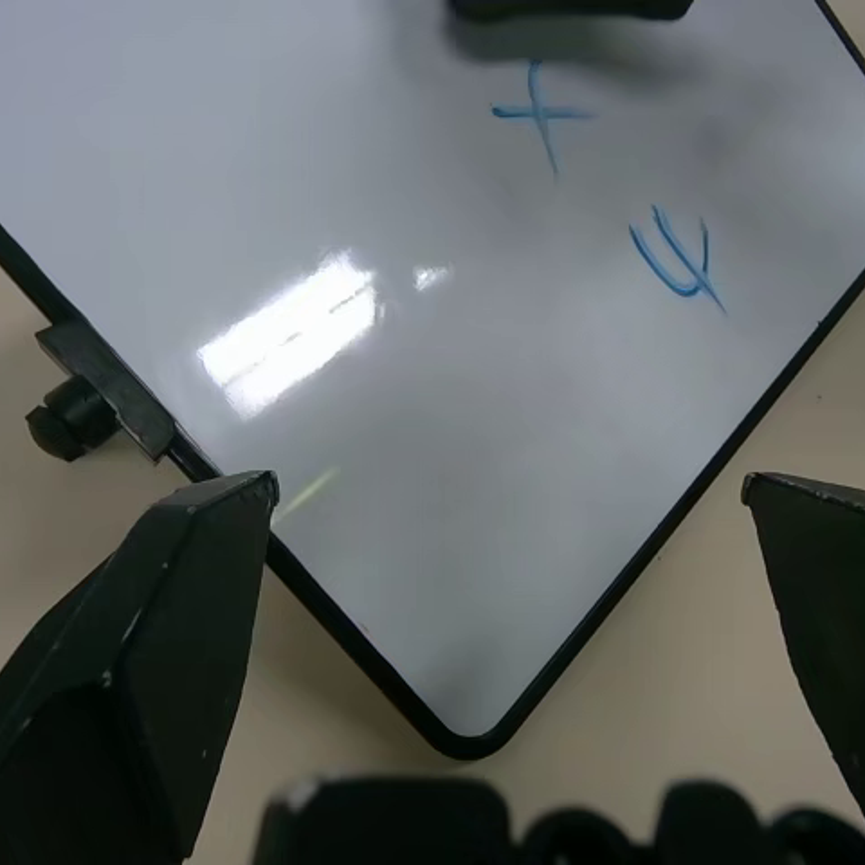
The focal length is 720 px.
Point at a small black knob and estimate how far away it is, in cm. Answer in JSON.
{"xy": [72, 422], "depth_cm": 13.3}
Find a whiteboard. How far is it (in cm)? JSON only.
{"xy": [478, 283], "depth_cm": 17.7}
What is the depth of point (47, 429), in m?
0.13
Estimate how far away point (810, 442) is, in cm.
20.7
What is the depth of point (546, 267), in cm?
18.6
